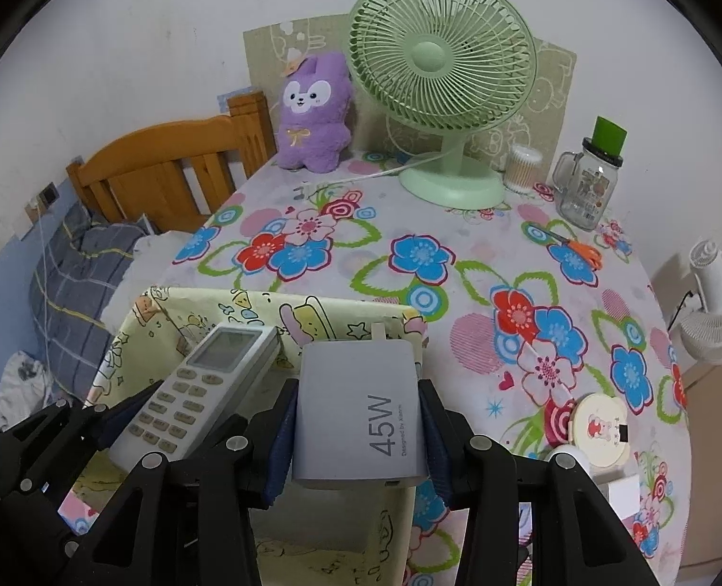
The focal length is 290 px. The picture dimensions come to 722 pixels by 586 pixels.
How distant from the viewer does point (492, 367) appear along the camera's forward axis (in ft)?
0.755

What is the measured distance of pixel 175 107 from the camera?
491 mm

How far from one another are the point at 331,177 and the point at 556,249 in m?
0.359

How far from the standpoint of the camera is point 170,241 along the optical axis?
1.568 ft

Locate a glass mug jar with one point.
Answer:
(587, 187)

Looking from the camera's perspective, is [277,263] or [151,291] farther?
[277,263]

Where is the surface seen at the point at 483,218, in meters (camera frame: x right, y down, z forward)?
(0.169, -0.106, 0.372)

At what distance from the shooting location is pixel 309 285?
0.298 metres

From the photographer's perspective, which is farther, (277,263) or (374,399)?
(277,263)

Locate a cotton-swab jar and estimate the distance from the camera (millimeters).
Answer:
(523, 168), 395 millimeters

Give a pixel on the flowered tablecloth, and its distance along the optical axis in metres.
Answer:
[408, 253], 0.326 metres

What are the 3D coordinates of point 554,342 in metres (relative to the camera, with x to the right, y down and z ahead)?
(0.191, 0.045, 0.242)

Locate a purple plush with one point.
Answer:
(312, 115)

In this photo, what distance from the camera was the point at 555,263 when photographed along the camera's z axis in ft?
1.032

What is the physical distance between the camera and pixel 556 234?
0.352 m

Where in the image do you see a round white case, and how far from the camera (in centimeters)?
(598, 426), 17.2 centimeters

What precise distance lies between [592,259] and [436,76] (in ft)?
1.040

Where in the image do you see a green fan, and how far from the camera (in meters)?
(441,73), 0.226 meters

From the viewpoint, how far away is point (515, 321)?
0.260m

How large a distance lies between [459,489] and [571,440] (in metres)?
0.201

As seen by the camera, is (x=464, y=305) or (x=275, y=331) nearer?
(x=275, y=331)

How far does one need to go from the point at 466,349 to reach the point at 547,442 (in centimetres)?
11.2

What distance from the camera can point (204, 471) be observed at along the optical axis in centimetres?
5.8
